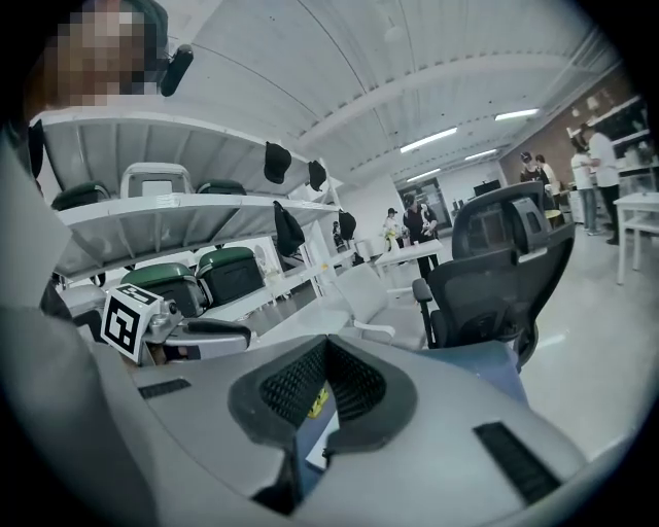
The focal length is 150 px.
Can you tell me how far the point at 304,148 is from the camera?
2.110m

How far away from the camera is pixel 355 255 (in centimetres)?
144.6

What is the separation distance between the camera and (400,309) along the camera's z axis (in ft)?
3.977

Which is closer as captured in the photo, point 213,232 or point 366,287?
point 213,232

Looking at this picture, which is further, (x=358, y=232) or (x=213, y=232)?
(x=358, y=232)

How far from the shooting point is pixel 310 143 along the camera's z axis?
2.027 m

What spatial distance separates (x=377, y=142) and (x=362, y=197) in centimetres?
203.6

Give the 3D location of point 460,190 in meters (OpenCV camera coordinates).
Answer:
(4.191, -2.229, 3.902)

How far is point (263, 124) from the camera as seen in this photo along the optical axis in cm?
153.3

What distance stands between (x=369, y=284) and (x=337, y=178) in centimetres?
367.5

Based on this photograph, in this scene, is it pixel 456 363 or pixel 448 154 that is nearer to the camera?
pixel 456 363

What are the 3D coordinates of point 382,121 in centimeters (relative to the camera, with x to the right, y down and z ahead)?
(89.7, -239.0, 209.1)

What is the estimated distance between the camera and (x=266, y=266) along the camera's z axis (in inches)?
135.23

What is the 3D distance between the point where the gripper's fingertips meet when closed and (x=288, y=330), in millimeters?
1119

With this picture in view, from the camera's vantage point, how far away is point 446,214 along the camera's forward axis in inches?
170.82

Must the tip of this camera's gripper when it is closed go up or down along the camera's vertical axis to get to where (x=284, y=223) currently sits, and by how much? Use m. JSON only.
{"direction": "up", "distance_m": 0.228}

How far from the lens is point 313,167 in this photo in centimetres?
110.4

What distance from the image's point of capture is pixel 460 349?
382mm

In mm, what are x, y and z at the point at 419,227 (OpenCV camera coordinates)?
(1322, -477, 2107)

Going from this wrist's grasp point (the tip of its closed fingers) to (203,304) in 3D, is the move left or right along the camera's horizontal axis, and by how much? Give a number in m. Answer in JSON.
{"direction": "left", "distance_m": 0.516}

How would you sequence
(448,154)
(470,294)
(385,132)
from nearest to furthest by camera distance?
(470,294)
(385,132)
(448,154)

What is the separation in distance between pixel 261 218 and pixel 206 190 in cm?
37.8

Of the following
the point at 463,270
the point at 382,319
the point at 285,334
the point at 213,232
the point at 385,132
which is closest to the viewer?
the point at 463,270

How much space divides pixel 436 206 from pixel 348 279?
5.038m

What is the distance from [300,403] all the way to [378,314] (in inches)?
51.28

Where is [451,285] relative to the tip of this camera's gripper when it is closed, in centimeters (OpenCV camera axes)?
(33.4, 1.6, 25.0)

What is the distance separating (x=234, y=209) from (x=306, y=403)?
821 mm
